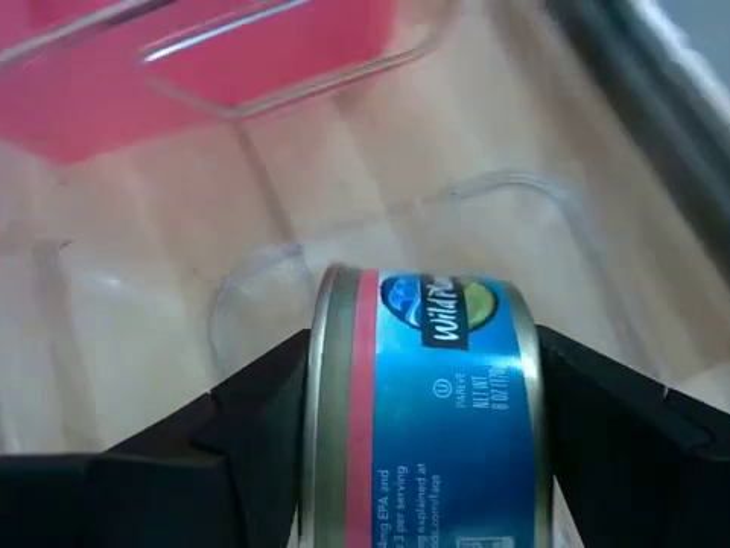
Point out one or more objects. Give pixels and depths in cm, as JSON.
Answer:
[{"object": "tuna can", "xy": [418, 404], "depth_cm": 8.4}]

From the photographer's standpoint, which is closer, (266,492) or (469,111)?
(266,492)

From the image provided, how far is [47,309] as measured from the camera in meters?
0.203

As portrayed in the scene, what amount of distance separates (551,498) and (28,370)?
19.9cm

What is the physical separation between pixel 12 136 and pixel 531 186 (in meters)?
0.203

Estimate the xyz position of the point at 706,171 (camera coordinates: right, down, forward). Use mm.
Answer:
(114, -34, 159)

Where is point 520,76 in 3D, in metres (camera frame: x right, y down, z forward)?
(0.063, -0.079, 0.196)

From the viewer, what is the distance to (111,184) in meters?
0.214

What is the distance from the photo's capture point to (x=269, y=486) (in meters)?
0.073

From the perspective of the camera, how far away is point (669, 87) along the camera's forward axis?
0.167 metres

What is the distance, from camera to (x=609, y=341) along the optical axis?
16.4cm

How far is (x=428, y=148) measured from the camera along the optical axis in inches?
7.65

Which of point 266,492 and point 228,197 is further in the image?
point 228,197

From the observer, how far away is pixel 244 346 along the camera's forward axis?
0.607 feet

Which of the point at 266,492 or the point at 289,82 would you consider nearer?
the point at 266,492

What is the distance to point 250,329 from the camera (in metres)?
0.186

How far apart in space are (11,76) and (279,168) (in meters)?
0.093

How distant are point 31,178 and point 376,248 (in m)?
0.159
